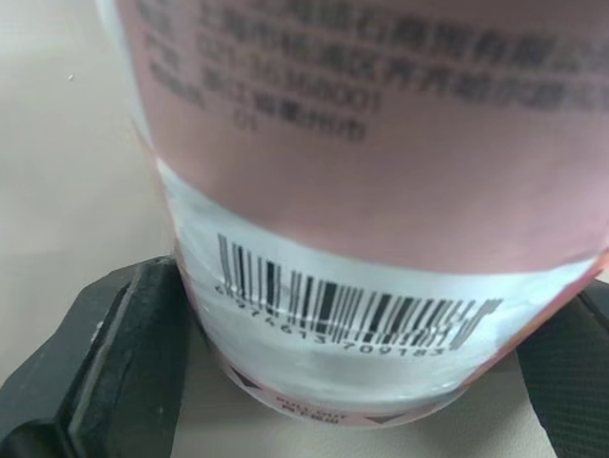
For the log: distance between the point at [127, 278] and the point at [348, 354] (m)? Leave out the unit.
0.036

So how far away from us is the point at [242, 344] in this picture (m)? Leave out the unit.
0.066

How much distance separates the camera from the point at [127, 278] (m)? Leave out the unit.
0.073

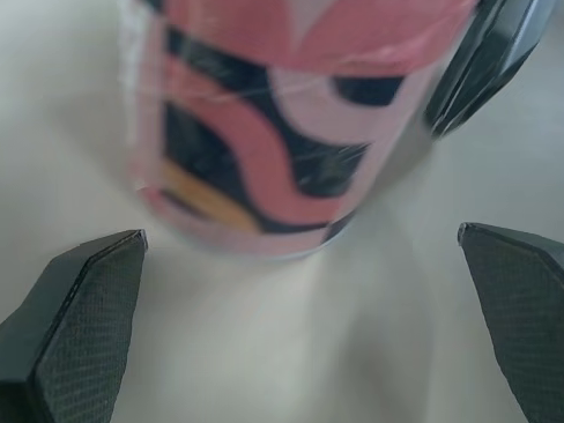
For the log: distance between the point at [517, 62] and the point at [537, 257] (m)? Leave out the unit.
0.076

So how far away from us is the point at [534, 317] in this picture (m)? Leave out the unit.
0.073

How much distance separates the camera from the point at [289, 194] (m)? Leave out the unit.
0.090

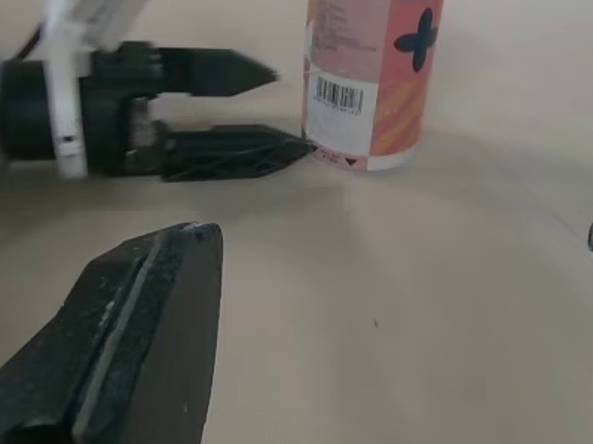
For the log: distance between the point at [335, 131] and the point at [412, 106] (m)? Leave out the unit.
0.042

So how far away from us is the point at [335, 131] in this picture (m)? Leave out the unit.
0.295

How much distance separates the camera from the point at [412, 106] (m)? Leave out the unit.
0.279

